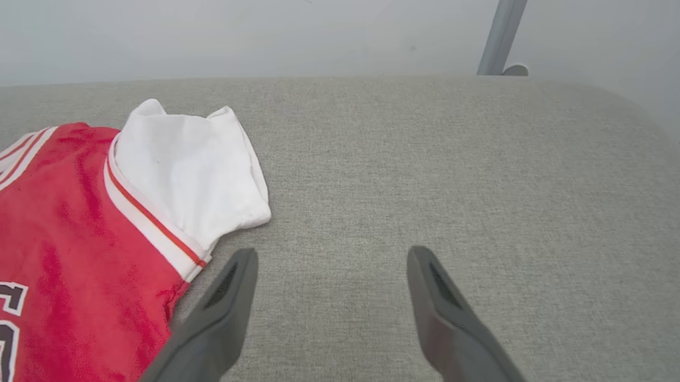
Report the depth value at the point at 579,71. Approx. 611 millimetres.
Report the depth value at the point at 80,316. Approx. 184 millimetres.
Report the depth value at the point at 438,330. Approx. 84 millimetres.
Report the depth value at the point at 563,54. Approx. 586 millimetres.
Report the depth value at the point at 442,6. Approx. 477 millimetres.
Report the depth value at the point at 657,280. Approx. 229 millimetres.
